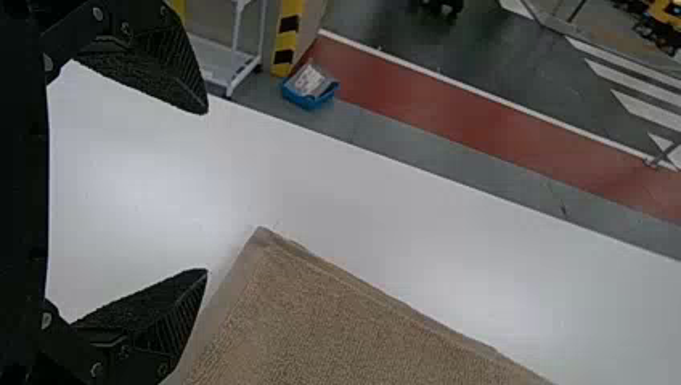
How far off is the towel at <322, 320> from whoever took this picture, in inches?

10.2 in

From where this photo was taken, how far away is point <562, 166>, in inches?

90.5 in

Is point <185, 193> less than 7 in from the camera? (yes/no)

no

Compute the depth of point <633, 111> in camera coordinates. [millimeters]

3628 mm

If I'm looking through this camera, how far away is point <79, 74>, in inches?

14.4 in

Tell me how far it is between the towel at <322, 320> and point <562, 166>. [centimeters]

254.3 cm

